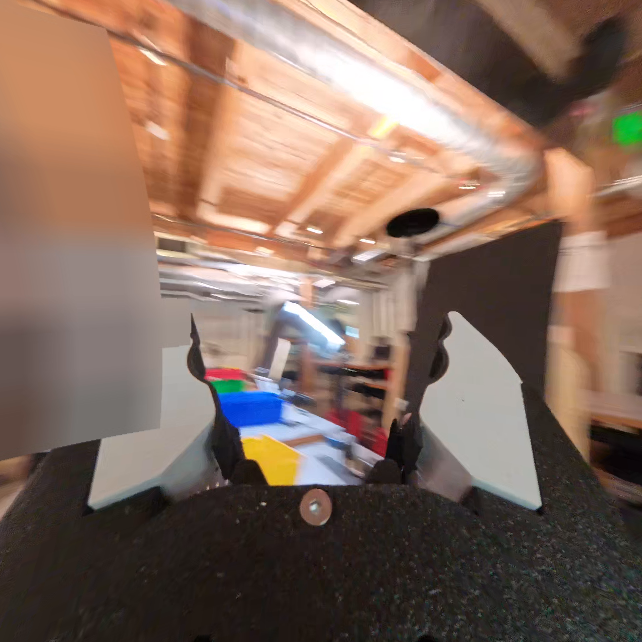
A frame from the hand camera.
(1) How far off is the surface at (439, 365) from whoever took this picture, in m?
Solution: 0.092
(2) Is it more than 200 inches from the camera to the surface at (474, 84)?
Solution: no
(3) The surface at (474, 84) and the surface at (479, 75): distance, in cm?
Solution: 4.8
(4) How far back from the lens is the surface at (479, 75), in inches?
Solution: 70.4
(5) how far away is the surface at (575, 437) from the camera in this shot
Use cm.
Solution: 36.0
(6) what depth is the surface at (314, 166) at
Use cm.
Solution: 357.5
